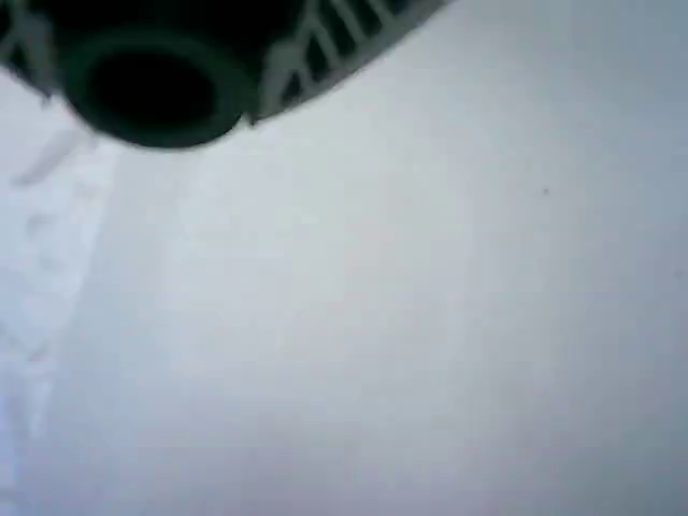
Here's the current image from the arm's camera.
Input: Guess how far the point at (600, 190) is from the lens.
Output: 20.8 centimetres
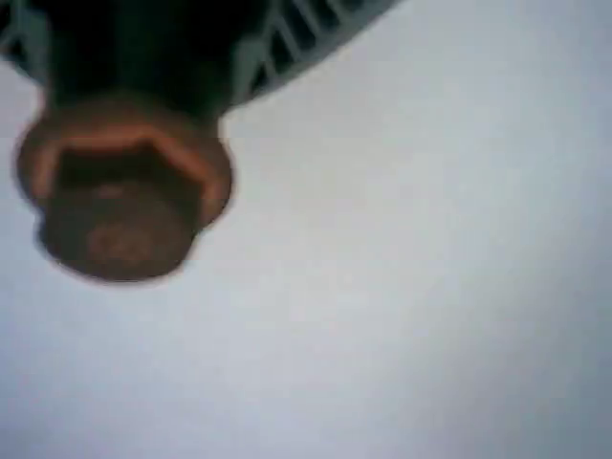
Input: Guess how far the point at (415, 425) is from the lens.
Output: 19.7 centimetres
